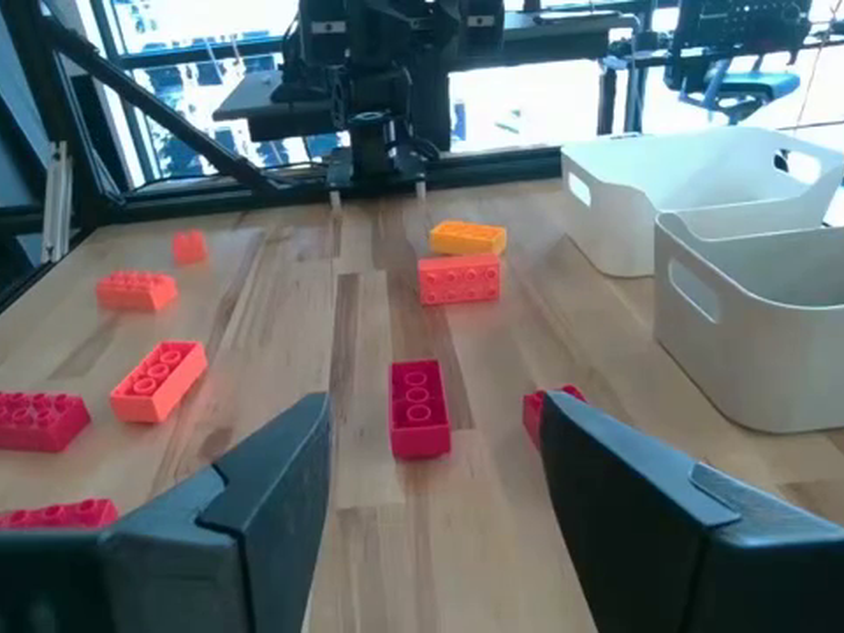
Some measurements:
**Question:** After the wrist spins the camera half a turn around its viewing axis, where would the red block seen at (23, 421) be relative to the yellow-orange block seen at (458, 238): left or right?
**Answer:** Right.

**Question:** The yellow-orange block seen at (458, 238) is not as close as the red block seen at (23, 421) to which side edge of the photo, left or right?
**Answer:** Left.

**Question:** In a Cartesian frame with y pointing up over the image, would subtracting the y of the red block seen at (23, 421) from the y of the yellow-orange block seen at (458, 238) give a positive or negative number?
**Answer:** Positive.

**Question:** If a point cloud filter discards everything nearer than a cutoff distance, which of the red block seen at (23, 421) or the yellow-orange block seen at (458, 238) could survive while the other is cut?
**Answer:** The yellow-orange block.

